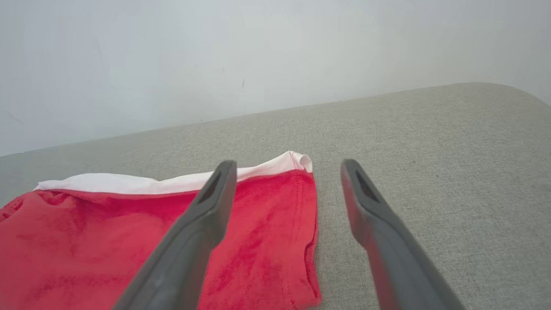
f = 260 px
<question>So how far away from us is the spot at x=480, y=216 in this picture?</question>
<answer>192 mm</answer>
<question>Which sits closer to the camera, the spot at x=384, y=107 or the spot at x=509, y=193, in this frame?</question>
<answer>The spot at x=509, y=193</answer>
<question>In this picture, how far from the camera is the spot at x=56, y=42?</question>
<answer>521 mm</answer>
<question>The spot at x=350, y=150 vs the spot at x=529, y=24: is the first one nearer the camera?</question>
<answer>Yes</answer>
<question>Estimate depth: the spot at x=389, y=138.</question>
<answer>285 mm</answer>
